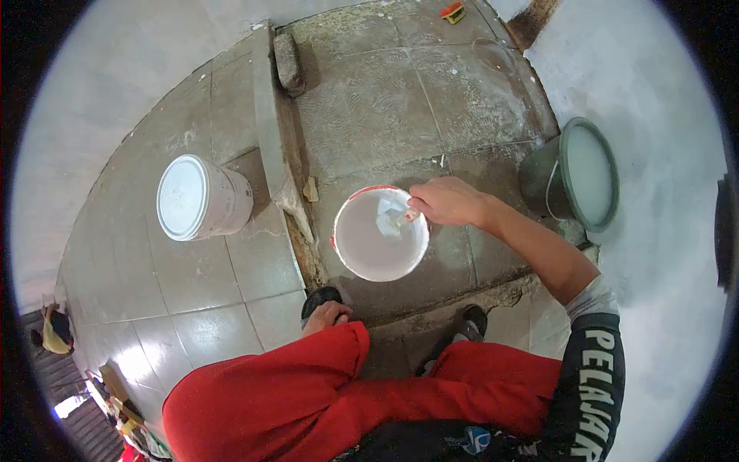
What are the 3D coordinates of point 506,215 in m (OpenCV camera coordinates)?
(0.186, -0.026, 0.294)

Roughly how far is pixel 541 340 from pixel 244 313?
0.93 meters

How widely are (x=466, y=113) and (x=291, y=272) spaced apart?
26.32 inches

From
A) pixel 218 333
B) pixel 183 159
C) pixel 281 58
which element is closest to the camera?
pixel 183 159

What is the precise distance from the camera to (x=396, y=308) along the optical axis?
62.3cm

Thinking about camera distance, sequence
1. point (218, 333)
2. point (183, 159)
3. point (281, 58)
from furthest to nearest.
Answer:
point (218, 333) > point (281, 58) > point (183, 159)

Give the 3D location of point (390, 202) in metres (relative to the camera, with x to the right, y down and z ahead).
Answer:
(0.044, -0.078, 0.598)

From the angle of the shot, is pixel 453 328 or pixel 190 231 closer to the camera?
pixel 190 231

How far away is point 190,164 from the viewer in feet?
1.19

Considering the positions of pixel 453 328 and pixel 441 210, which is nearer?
pixel 441 210

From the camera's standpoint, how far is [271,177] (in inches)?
20.09

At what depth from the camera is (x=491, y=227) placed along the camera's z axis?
1.013 feet

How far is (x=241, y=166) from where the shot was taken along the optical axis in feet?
1.82

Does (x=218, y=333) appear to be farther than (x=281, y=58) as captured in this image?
Yes

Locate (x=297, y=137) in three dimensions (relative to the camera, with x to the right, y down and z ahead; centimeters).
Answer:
(-20.8, -26.5, 59.1)

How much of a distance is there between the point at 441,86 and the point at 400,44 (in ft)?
0.68

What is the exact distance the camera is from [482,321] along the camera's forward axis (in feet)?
1.79

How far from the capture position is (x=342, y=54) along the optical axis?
0.58m

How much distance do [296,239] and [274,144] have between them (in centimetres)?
24.8

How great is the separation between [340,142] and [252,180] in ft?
0.84

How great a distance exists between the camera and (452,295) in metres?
0.62

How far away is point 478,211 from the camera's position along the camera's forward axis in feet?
1.05

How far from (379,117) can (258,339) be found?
28.55 inches
